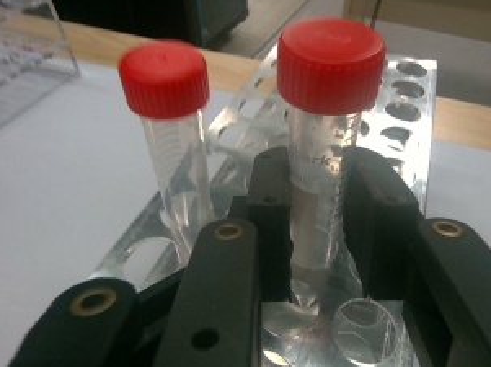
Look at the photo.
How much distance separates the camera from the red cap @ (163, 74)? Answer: It's 8.3 centimeters away.
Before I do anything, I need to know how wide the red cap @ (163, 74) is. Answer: About 2.0 centimeters.
